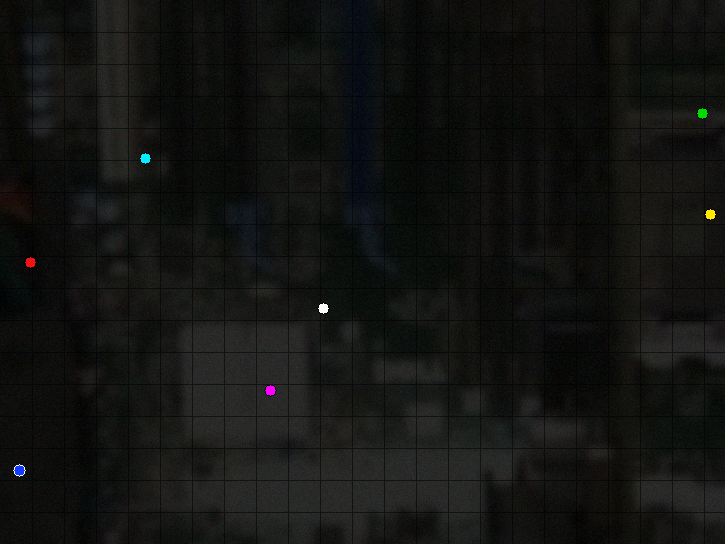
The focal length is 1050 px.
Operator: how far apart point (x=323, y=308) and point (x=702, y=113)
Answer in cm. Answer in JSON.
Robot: {"result_cm": 15.0}
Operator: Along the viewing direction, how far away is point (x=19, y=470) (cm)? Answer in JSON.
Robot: {"result_cm": 32.2}
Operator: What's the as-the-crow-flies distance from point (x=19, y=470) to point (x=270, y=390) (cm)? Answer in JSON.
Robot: {"result_cm": 9.0}
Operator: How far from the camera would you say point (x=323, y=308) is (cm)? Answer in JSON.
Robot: {"result_cm": 37.8}
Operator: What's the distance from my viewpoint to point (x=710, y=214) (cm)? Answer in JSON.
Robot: {"result_cm": 36.1}
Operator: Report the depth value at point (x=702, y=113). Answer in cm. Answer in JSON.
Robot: {"result_cm": 35.7}
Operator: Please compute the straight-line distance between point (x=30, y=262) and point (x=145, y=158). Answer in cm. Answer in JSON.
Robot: {"result_cm": 5.2}
